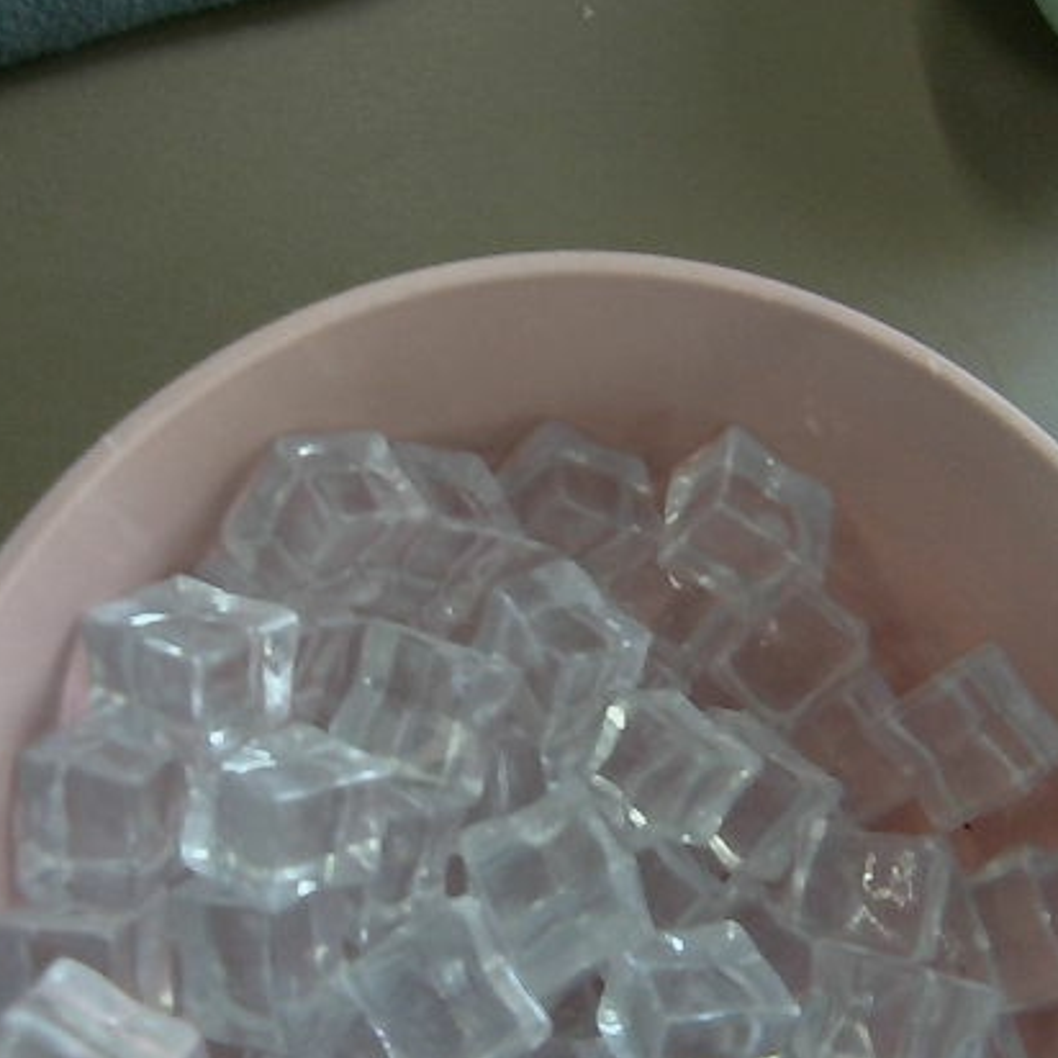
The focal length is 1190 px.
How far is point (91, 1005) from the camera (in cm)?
16.1
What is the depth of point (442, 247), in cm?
27.6
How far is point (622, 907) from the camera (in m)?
0.194
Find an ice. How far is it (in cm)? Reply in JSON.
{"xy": [694, 1015], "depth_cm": 18.6}
